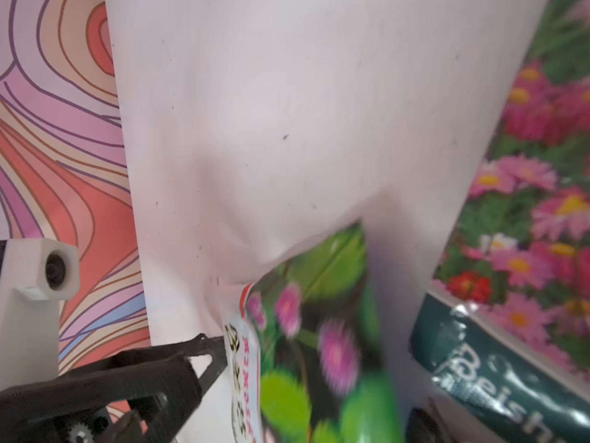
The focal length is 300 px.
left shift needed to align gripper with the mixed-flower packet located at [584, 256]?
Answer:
No
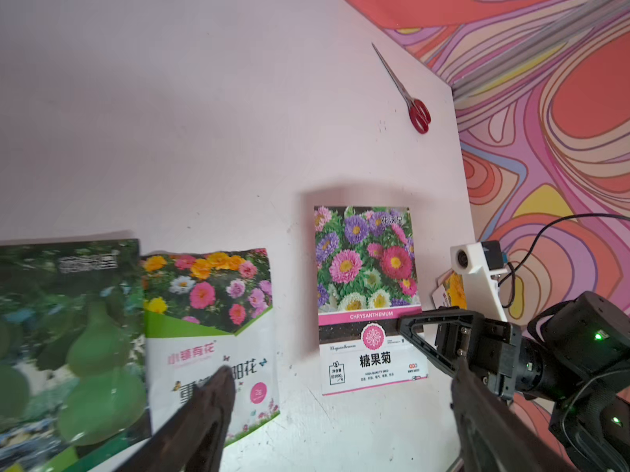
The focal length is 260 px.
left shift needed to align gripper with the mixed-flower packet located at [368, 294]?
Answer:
No
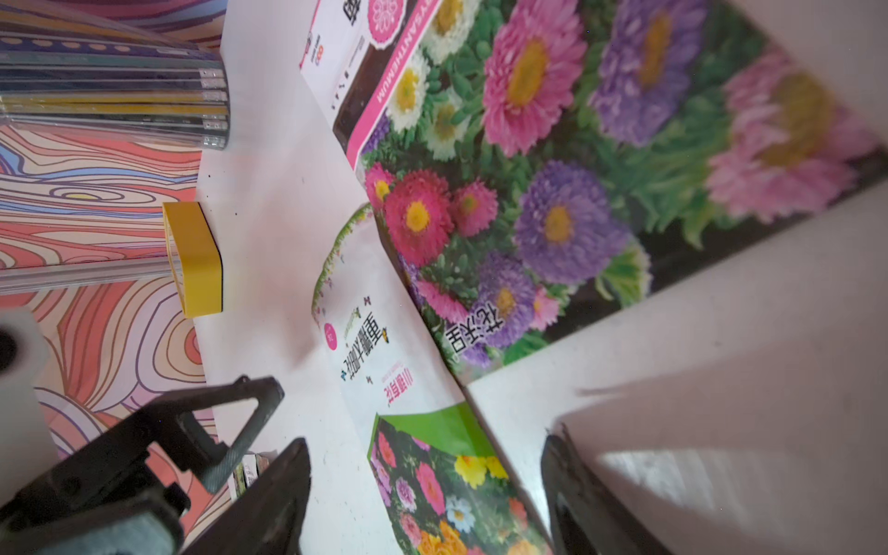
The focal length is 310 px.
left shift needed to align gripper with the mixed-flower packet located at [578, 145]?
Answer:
No
